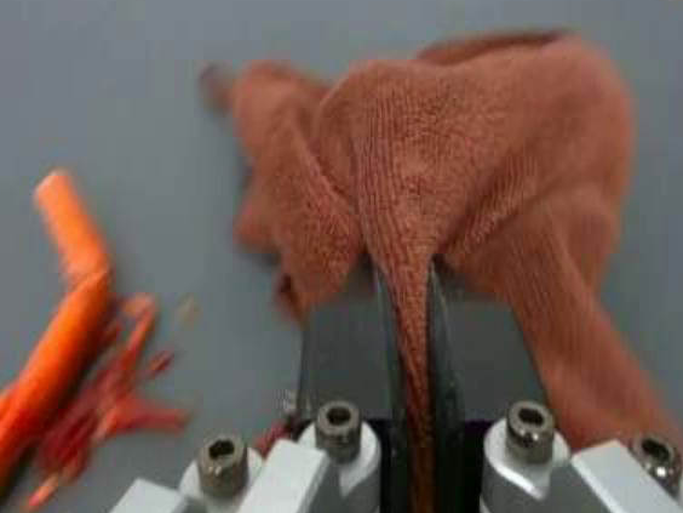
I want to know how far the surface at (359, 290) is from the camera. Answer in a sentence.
Relative to the camera, the surface at (359, 290) sits at a depth of 11.9 cm.

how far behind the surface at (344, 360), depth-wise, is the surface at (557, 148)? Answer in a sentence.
Taking the surface at (344, 360) as the reference, the surface at (557, 148) is farther away by 4.3 cm.

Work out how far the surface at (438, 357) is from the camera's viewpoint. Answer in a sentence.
The image puts the surface at (438, 357) at a depth of 10.7 cm.

